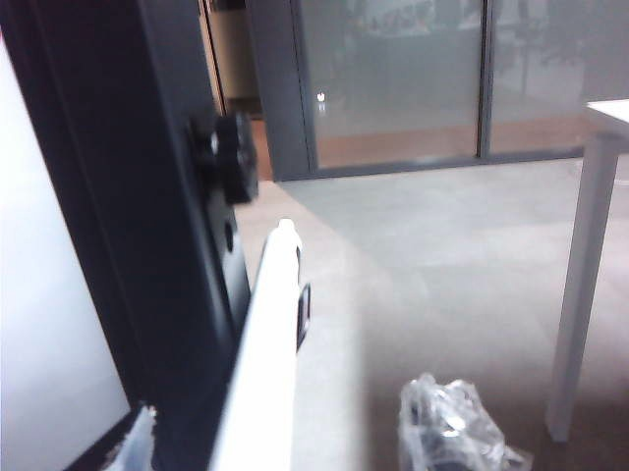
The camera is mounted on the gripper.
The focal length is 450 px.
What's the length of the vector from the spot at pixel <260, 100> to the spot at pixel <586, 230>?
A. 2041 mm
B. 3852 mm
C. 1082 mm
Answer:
A
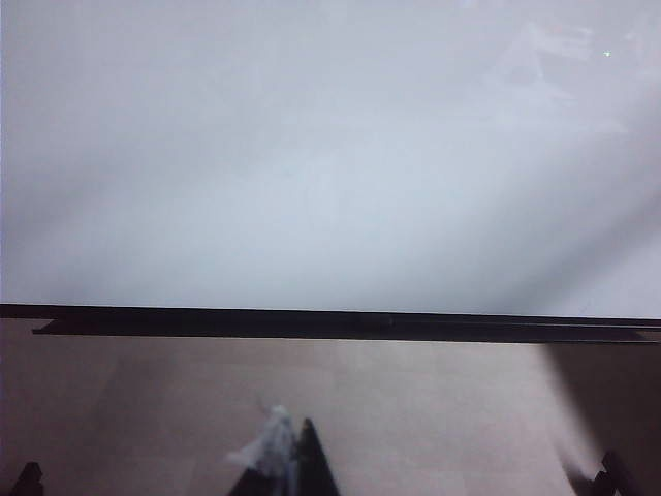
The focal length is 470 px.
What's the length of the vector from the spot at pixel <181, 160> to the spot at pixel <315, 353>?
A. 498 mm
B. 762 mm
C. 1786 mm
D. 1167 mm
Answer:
D
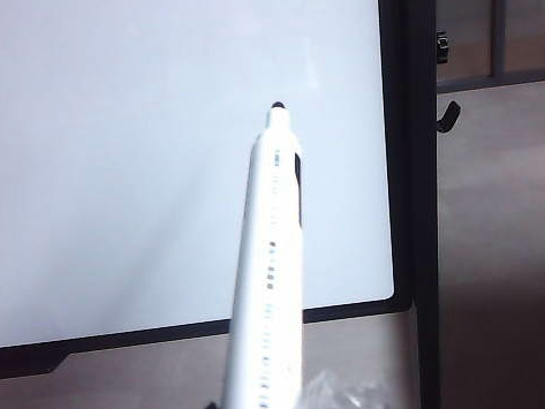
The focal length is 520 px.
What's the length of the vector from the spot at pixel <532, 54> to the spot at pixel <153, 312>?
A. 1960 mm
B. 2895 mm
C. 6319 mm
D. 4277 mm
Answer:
B
